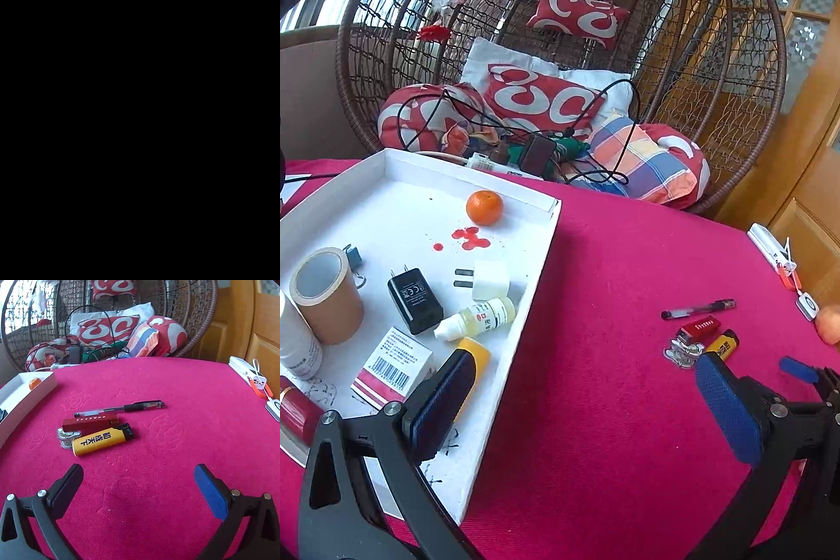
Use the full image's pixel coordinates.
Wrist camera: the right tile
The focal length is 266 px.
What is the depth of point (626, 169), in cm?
52.8
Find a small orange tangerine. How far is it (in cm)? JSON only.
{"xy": [485, 208], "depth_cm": 25.0}
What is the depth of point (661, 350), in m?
0.237
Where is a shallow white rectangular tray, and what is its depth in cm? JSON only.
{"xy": [520, 327], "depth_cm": 15.8}
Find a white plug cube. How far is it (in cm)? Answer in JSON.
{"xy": [489, 281], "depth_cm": 19.0}
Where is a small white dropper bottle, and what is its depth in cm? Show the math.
Location: (477, 321)
Endpoints: (469, 306), (480, 334)
Size in the image = √((480 - 469)² + (334 - 306)²) = 30 px
Real size ≈ 2.0 cm
Depth = focal length · real size / size in the image = 266 · 2.0 / 30 = 17.7 cm
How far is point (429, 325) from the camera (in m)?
0.163
